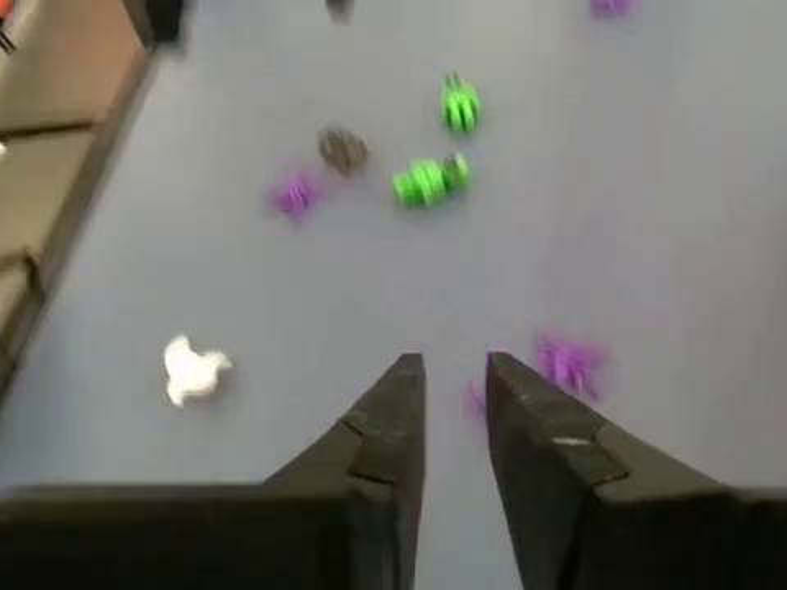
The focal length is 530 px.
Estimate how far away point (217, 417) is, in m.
0.211
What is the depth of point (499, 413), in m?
0.097
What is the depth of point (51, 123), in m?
1.688
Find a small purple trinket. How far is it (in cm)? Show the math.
Location: (295, 195)
Opposite edges: (281, 209), (312, 178)
Size in the image = √((312 − 281)² + (209 − 178)²) = 44 px
True size ≈ 2.3 cm
Distance from the camera = focal length × true size / size in the image = 530 × 2.3 / 44 = 27.7 cm
